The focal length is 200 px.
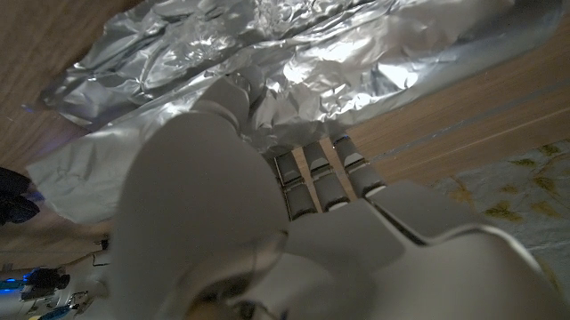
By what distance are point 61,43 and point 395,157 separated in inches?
15.76

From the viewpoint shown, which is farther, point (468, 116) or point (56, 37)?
point (468, 116)

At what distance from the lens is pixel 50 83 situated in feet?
0.426

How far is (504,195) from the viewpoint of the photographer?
0.403 meters

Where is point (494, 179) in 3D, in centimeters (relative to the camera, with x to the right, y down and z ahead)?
(45.8, 2.8, 42.4)

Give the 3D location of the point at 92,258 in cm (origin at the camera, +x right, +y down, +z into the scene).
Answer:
(-33.6, 15.3, 35.3)

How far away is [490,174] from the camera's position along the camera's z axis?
43.2 centimetres

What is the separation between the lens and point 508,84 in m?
0.226

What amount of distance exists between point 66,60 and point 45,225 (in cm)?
34.0

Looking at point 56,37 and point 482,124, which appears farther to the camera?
point 482,124

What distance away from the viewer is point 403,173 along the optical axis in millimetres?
412

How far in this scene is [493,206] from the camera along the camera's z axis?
402 mm

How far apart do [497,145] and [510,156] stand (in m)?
0.112

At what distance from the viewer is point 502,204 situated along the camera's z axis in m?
0.398

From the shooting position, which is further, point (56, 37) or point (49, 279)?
point (49, 279)

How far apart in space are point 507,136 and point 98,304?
735mm

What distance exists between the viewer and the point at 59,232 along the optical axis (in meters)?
0.347

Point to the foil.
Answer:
[356,53]
